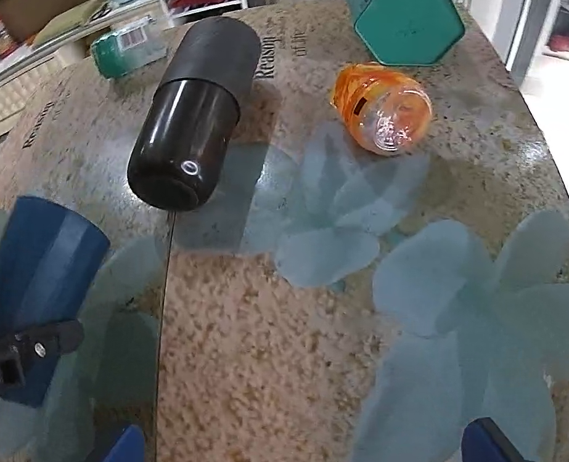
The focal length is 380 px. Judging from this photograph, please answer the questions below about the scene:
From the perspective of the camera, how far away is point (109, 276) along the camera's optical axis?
0.924ft

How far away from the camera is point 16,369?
15.3 cm

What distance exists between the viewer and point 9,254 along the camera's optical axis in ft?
0.59

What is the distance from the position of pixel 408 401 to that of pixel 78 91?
0.53 metres

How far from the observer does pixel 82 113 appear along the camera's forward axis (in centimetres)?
41.3

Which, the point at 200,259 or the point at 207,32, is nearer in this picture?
the point at 200,259

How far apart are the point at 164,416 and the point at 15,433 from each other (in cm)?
15.9

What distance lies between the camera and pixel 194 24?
314 mm

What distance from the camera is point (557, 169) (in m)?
0.27

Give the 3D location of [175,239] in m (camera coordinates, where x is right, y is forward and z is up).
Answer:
(-0.084, 0.287, -0.004)

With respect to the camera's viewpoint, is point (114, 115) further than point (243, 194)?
Yes

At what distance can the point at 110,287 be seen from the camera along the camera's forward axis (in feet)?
0.91

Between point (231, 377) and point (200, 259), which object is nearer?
point (231, 377)

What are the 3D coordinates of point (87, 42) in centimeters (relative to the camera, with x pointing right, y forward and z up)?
(-102.6, 164.0, 105.5)

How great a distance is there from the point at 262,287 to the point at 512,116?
0.28 m

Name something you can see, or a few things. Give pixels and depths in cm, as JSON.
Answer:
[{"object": "teal hexagonal tin", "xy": [402, 18], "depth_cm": 30.3}, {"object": "green-capped bottle", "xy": [124, 49], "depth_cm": 38.8}, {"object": "orange plastic jar", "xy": [383, 106], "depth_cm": 25.0}, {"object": "cup", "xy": [38, 276], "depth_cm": 18.3}, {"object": "speckled floral tablecloth", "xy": [304, 361], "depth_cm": 22.5}, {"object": "black flask", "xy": [190, 115], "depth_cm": 26.1}]

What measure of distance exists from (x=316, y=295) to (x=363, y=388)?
68 mm

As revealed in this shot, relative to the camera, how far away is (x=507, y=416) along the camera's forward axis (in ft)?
0.61
